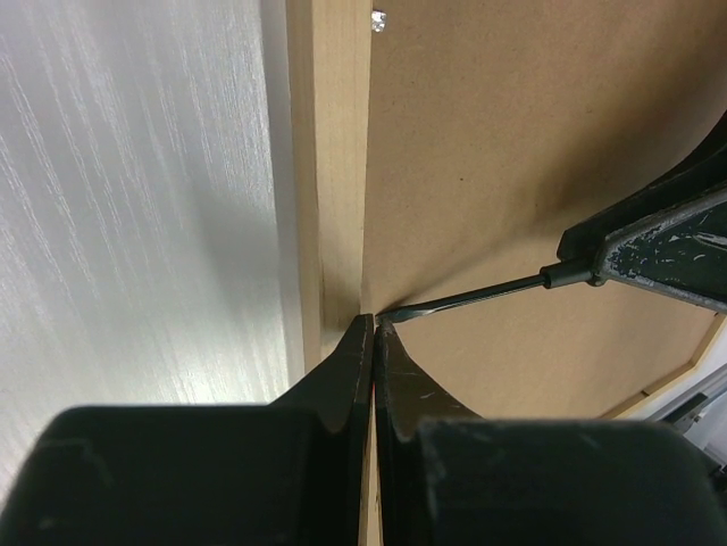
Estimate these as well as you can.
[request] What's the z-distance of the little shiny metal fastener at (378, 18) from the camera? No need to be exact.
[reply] roughly 0.11 m
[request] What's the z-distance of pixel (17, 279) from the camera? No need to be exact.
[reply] roughly 0.10 m
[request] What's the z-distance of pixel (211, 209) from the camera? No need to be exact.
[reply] roughly 0.12 m
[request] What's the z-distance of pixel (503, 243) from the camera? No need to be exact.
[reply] roughly 0.19 m
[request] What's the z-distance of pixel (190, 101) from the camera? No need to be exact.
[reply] roughly 0.10 m
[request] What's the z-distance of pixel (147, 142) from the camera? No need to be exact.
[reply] roughly 0.10 m
